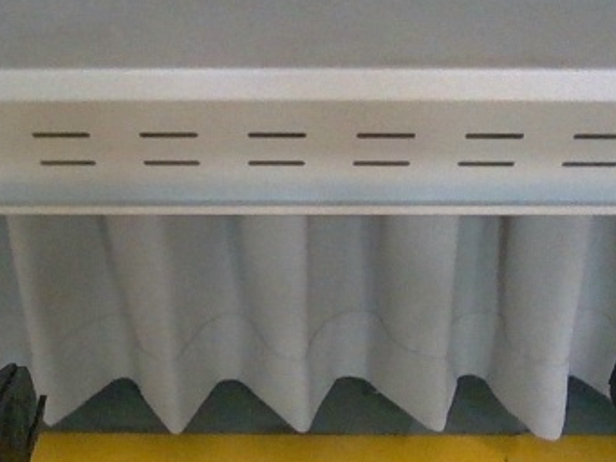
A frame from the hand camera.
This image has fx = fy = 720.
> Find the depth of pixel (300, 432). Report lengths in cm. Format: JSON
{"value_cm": 75.1}
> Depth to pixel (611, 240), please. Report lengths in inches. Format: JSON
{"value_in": 28.5}
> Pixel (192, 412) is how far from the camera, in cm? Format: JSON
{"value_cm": 75.6}
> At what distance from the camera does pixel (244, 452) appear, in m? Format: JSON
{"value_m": 0.804}
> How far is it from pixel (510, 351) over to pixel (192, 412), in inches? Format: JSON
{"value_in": 13.0}
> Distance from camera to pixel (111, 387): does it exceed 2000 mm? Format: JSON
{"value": false}
